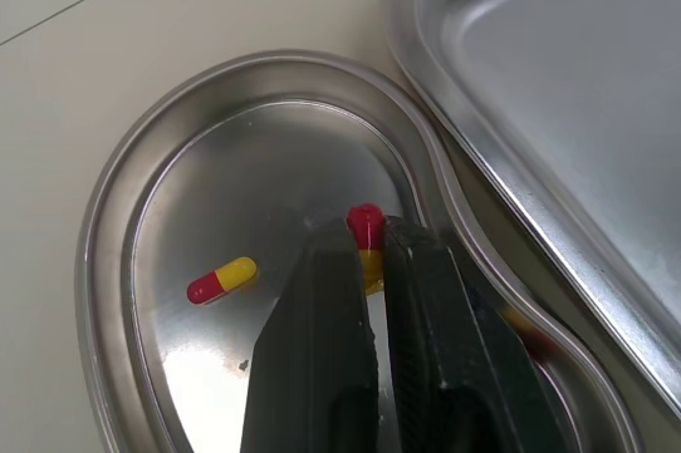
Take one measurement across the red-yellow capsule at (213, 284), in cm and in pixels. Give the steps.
True span ≈ 2.3 cm
Endpoints: (187, 298), (255, 264)
Apparent span = √((255 − 187)² + (298 − 264)²) = 76 px
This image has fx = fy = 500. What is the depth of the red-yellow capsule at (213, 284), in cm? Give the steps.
Depth = focal length × true span / apparent span = 500 × 2.3 / 76 = 15.1 cm
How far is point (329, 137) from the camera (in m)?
0.17
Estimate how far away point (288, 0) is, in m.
0.20
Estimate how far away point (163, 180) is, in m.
0.17
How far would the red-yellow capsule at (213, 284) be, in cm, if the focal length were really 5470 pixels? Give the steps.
Depth = focal length × true span / apparent span = 5470 × 2.3 / 76 = 165.5 cm
